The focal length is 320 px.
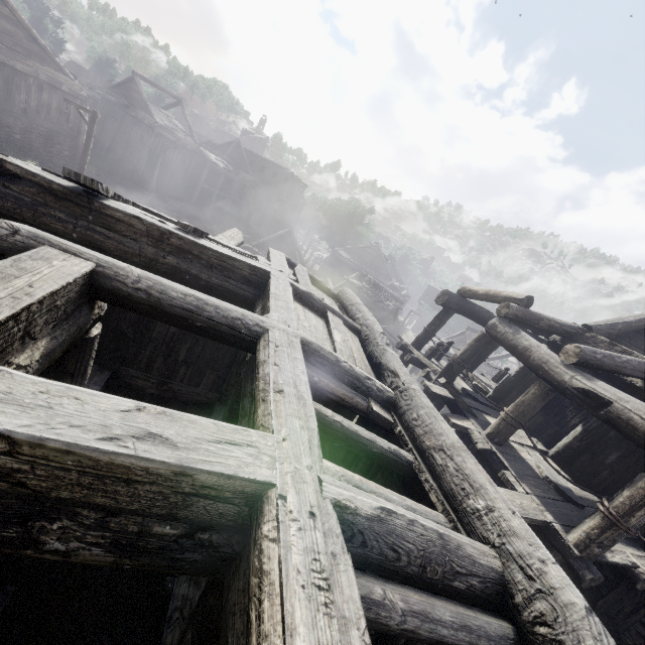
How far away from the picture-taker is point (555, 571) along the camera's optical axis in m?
2.43

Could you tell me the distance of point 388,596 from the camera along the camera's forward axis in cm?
185

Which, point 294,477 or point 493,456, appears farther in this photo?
point 493,456

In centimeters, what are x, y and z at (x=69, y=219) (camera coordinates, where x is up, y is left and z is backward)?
(160, 392, -499)

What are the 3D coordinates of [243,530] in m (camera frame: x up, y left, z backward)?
(-1.23, 0.47, -1.91)

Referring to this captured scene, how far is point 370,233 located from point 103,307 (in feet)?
189

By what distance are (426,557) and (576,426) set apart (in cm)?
767

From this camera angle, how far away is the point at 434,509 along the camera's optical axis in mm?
3494

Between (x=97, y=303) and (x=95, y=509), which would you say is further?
(x=97, y=303)

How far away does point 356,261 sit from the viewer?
44.3 metres

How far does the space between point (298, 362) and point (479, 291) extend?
813 centimetres

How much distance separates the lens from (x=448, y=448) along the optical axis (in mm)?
3520

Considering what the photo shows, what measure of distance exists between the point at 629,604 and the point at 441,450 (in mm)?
5807

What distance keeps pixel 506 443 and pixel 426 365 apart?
3300 millimetres

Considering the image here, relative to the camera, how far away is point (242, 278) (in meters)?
5.85

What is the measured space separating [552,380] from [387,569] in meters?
5.85

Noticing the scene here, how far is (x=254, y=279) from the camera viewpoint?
5895 mm

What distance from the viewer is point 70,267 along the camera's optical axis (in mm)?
2781

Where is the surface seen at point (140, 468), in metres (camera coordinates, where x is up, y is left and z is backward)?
(-0.72, 0.90, -1.59)

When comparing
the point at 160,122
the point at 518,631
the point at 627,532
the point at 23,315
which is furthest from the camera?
the point at 160,122

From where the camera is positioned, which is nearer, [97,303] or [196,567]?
[196,567]

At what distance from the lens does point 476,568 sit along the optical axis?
2359 millimetres

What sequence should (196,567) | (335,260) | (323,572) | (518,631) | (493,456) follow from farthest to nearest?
(335,260)
(493,456)
(518,631)
(196,567)
(323,572)
